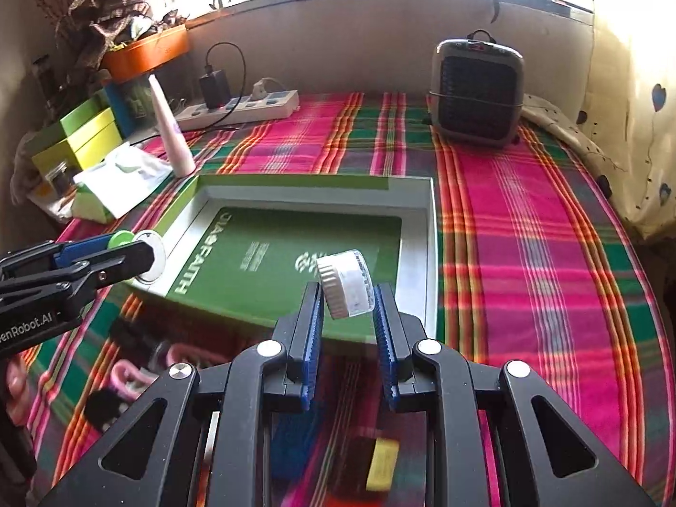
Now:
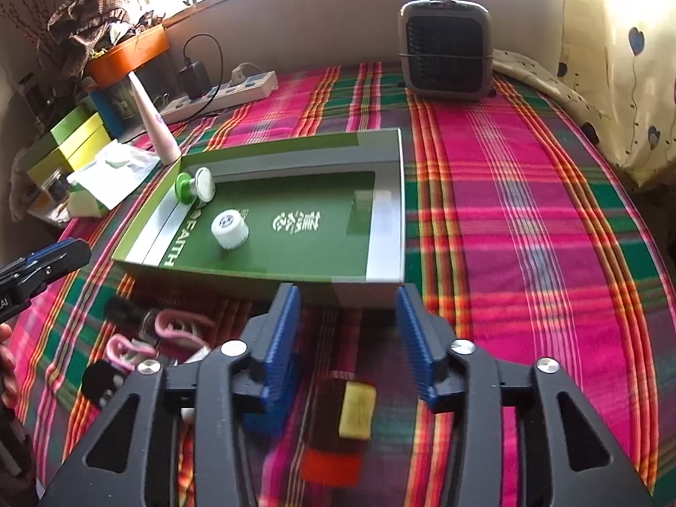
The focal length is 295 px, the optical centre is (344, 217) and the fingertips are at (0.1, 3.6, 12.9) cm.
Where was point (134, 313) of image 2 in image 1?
[144, 341]
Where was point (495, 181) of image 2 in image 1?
[517, 238]
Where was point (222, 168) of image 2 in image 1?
[242, 193]
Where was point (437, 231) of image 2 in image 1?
[461, 287]
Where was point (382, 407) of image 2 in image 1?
[401, 459]
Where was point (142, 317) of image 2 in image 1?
[153, 347]
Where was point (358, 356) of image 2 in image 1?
[380, 410]
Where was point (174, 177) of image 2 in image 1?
[189, 196]
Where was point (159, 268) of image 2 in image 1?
[170, 294]
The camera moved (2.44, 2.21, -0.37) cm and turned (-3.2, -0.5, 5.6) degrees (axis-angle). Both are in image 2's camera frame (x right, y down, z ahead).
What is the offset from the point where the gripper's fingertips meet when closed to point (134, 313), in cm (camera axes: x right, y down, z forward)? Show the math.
In image 1: (144, 341)
Lens distortion: too large to triangulate
Depth by eye ≈ 17.2 cm
Right of the camera ≈ -15.9 cm
Down from the camera ≈ 7.2 cm
From the fingertips = (right, down, depth) − fingertips = (-15.9, 7.2, 17.2) − (0.1, 3.6, 12.9) = (-16.0, 3.6, 4.3) cm
Would the fingertips close on that exact spot? no
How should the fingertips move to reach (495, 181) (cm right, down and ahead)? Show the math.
In image 1: (517, 238)
Lens distortion: too large to triangulate
Depth by eye ≈ 23.3 cm
Right of the camera ≈ 13.2 cm
Down from the camera ≈ -3.2 cm
From the fingertips = (right, down, depth) − fingertips = (13.2, -3.2, 23.3) − (0.1, 3.6, 12.9) = (13.1, -6.8, 10.4) cm
Would the fingertips close on that exact spot? no
